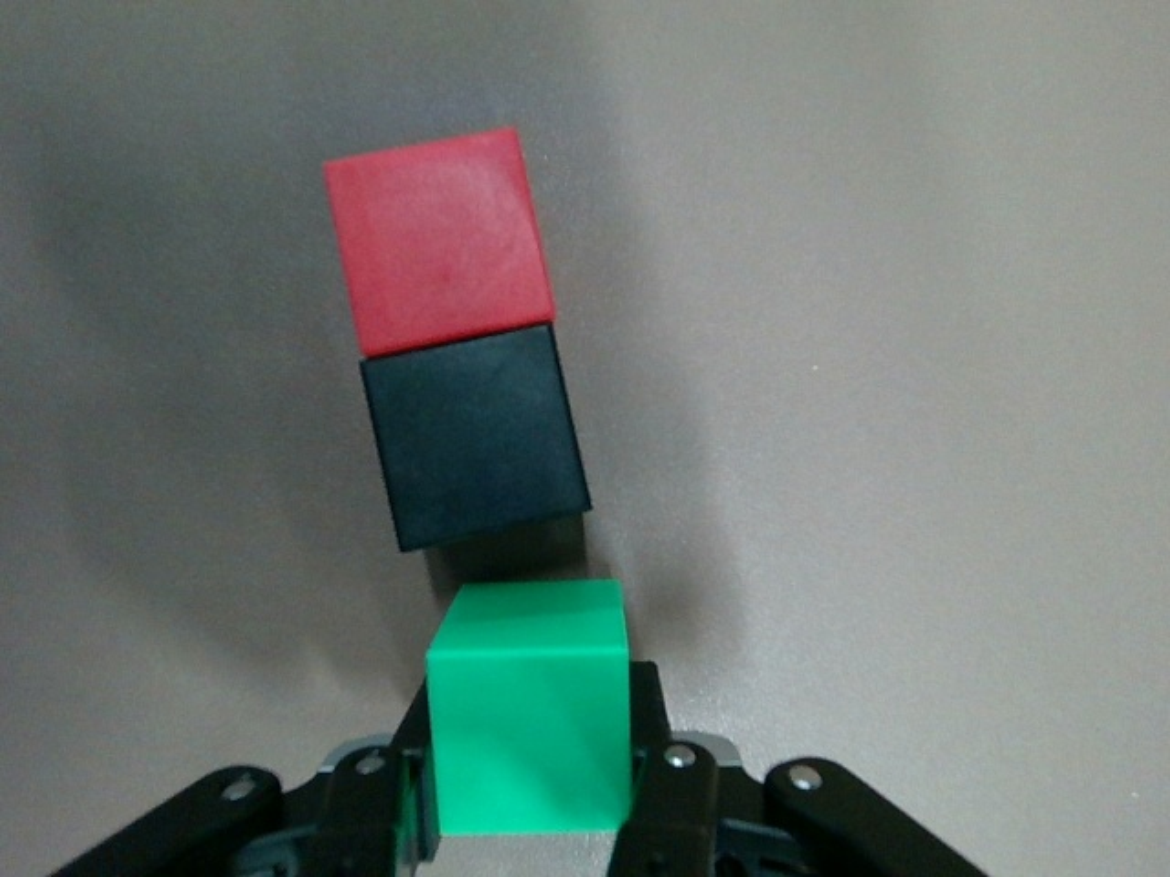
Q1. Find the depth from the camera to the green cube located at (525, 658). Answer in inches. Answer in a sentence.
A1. The green cube located at (525, 658) sits 5 in from the camera.

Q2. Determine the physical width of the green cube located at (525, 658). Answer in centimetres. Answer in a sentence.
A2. From the image, the width of the green cube located at (525, 658) is estimated at 3 cm.

